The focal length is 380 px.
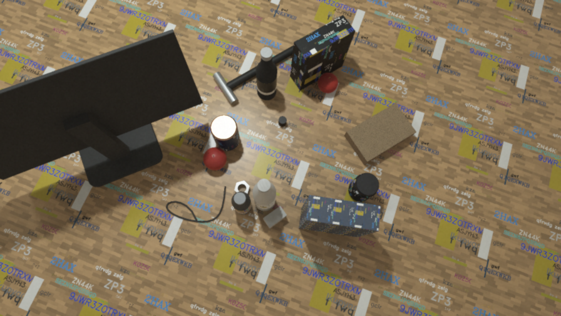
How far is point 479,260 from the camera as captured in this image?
3.531 feet

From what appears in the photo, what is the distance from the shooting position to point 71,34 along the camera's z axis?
1224 millimetres

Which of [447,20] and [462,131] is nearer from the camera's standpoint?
[462,131]

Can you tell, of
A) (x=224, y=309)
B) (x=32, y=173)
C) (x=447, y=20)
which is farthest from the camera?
(x=447, y=20)

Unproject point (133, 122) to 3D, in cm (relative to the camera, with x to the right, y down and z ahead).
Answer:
(-38.7, -9.3, 100.1)

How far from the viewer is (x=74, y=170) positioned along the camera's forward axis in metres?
1.109

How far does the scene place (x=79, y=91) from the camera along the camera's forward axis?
78.3 centimetres

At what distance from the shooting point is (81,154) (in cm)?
111.1

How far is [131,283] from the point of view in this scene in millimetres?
1032

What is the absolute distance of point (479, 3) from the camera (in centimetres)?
130.2

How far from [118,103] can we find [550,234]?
4.027ft

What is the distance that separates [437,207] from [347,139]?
32.5cm

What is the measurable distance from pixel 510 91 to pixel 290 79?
705mm

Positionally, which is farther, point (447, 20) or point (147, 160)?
point (447, 20)

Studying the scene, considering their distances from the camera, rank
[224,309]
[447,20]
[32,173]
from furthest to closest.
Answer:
[447,20], [32,173], [224,309]

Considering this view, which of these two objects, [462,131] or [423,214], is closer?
[423,214]

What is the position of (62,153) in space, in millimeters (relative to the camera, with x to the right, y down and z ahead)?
(-568, -12, 994)

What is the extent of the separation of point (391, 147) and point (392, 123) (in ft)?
0.237

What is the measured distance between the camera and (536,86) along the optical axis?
48.24 inches

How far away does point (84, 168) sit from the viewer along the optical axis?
3.612 ft

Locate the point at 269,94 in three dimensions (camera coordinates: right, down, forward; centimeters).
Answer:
(-3.3, -18.9, 114.9)

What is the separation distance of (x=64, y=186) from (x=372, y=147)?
897mm

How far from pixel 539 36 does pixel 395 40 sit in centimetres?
48.8
